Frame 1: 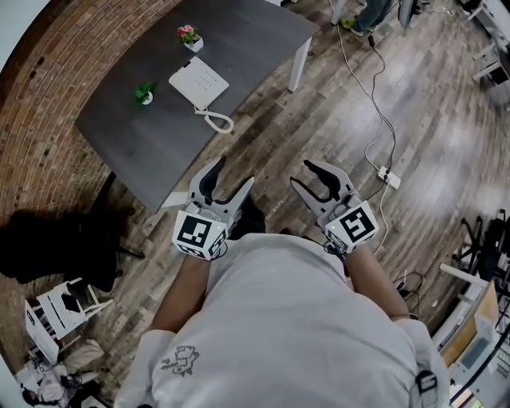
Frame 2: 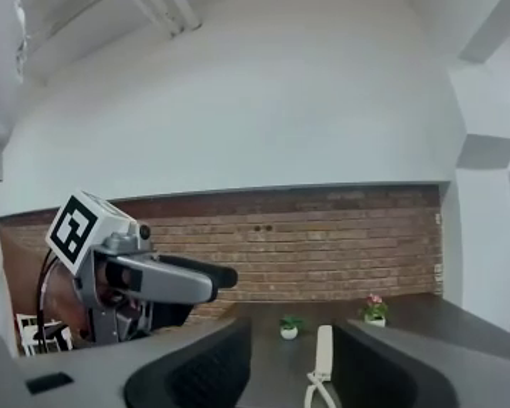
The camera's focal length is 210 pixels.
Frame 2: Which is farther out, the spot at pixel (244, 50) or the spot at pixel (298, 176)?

The spot at pixel (244, 50)

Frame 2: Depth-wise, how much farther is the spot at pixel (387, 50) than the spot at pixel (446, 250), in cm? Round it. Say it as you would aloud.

Fifteen centimetres

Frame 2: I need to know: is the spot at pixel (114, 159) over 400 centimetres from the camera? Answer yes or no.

No

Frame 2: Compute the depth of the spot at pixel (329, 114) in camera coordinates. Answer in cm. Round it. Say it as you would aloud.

One hundred thirteen centimetres

